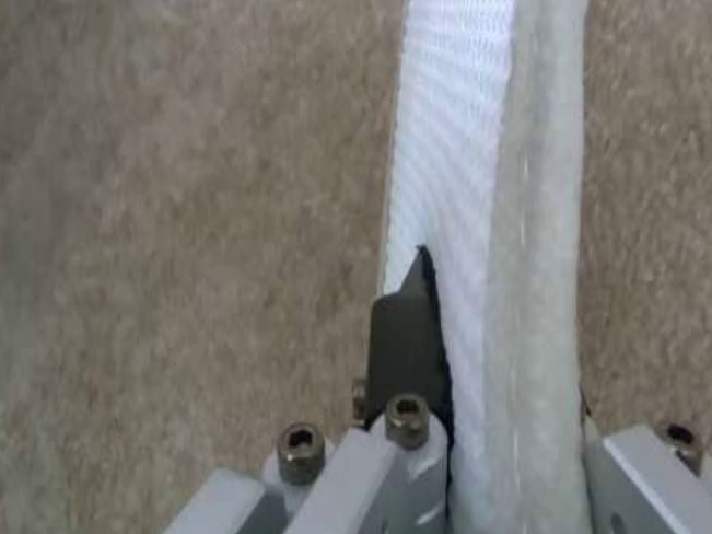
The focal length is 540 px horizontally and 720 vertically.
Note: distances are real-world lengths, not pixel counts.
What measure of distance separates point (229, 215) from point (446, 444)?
145 millimetres

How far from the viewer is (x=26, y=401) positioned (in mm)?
244

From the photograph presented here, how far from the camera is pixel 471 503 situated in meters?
0.093

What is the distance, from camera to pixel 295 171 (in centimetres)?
20.6

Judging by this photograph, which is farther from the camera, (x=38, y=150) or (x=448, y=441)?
(x=38, y=150)

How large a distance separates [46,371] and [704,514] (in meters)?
0.251

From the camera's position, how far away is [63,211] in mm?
253

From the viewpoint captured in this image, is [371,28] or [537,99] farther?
[371,28]

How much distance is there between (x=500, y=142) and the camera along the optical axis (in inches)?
3.80

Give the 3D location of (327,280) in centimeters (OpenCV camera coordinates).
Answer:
(-1.0, 0.4, 19.5)

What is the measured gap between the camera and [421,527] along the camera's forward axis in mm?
89

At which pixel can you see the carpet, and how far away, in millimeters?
(708, 199), 151 millimeters

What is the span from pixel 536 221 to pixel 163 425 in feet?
0.541

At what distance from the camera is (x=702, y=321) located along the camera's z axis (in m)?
0.147

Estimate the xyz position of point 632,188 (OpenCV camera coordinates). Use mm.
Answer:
(87, -19, 160)

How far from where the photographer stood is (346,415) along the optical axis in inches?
7.26

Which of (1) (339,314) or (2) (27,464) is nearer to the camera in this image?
(1) (339,314)

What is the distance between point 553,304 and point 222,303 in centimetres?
14.4
